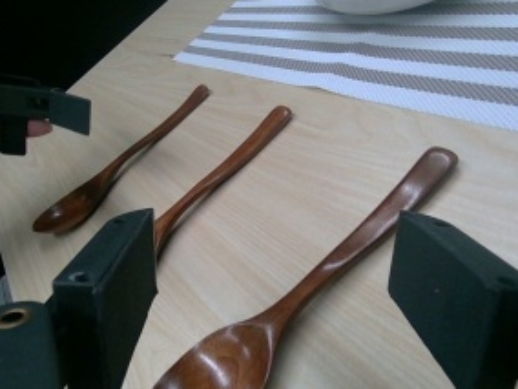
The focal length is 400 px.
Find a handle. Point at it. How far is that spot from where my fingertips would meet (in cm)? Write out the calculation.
Where the fingertips would meet: at (265, 236), depth ≈ 11.2 cm
Handle: at (438, 161), depth ≈ 17.7 cm
Ahead = object depth - fingertip depth = 17.7 - 11.2 = 6.5 cm
Right of the fingertips ≈ 8.3 cm
Down from the fingertips ≈ -2.9 cm
Total distance = sqrt(ahead^2 + right^2 + down^2) = sqrt(6.5^2 + 8.3^2 + (-2.9)^2) = 10.9 cm
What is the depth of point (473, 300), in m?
0.071
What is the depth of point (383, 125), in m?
0.219
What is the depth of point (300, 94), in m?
0.278
